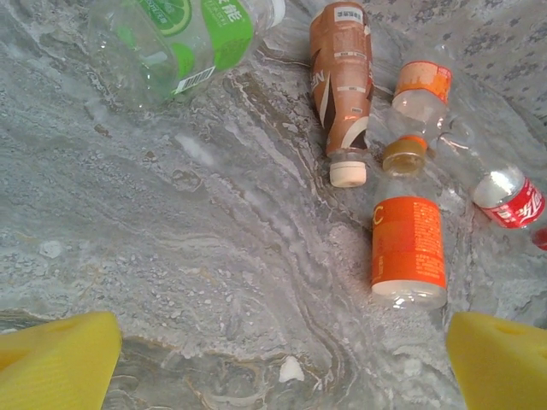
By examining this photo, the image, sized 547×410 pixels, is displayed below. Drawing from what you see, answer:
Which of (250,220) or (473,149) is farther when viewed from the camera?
(473,149)

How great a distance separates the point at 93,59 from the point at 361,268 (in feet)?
0.888

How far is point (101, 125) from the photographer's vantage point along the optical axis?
8.78 inches

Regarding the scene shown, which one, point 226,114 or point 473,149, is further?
point 473,149

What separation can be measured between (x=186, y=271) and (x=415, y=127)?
28.6cm

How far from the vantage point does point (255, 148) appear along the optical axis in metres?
0.283

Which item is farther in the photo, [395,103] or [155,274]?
[395,103]

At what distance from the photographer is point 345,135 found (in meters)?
0.295

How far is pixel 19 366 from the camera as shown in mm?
62

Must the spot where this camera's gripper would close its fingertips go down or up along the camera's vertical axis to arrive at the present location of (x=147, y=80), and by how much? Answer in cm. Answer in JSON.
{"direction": "up", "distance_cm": 11.1}

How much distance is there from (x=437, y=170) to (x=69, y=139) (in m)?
0.384

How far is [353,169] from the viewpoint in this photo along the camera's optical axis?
0.293 m

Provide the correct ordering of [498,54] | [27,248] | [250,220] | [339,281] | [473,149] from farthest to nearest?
[498,54], [473,149], [339,281], [250,220], [27,248]

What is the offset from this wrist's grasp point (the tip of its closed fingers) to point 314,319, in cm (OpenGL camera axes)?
(2.8, -5.6, -17.5)

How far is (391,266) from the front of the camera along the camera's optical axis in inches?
10.53

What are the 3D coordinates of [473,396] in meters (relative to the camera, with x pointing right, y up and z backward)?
(0.048, -0.047, -0.082)

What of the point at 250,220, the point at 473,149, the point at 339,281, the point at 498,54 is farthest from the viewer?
the point at 498,54

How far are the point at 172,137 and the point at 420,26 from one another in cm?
42.5

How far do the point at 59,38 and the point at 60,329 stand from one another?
0.736 ft

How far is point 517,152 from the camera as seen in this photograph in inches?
21.66

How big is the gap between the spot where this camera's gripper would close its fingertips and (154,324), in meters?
0.145

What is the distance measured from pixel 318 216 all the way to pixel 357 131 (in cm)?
8.2

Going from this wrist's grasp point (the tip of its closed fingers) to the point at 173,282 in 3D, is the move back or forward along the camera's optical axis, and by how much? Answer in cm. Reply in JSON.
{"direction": "forward", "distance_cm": 12.8}

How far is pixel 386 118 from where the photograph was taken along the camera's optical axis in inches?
15.30

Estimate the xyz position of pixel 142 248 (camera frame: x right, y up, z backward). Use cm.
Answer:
(-8.8, -2.8, -21.6)

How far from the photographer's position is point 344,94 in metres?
0.292

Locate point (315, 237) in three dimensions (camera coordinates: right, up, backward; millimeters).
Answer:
(33, -28, -289)
